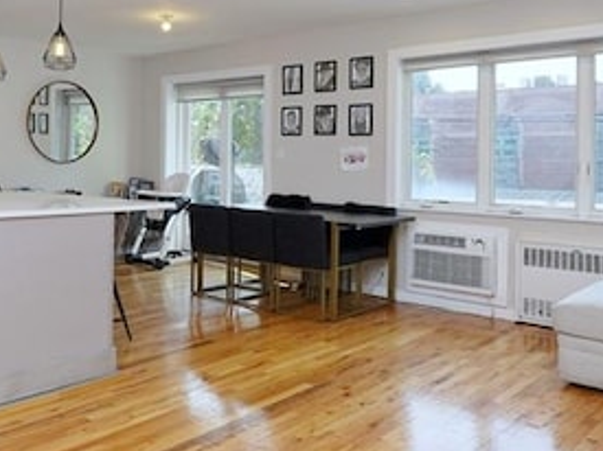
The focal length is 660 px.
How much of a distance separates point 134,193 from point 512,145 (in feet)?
13.6

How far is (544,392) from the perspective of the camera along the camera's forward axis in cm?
388

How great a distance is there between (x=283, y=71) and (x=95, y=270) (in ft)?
12.0

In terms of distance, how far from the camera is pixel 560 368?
13.3ft

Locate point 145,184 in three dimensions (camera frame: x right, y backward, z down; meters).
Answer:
(-1.90, -7.83, -0.49)

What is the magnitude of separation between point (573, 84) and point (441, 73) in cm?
102

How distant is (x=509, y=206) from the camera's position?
561cm

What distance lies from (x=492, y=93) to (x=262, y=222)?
2137 mm

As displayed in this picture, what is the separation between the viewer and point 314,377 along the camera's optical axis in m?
3.85

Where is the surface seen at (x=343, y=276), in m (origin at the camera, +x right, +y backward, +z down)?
(0.34, -6.25, 0.44)

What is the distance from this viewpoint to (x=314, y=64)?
6380 millimetres

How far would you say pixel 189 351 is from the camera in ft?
13.8

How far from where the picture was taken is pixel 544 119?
541 centimetres

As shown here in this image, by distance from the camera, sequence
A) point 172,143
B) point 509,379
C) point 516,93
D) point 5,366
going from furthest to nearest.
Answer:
point 172,143 → point 516,93 → point 509,379 → point 5,366

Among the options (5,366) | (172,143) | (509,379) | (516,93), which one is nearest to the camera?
(5,366)

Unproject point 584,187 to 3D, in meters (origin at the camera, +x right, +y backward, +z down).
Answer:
(2.02, -5.26, -0.31)

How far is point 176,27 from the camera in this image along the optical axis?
6.06m

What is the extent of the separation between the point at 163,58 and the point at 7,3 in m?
2.90

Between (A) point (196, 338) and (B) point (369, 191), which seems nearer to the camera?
(A) point (196, 338)

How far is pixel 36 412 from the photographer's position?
10.1 feet

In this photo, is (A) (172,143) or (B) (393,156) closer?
(B) (393,156)

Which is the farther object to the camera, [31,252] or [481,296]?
[481,296]

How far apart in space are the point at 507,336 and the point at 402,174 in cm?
162
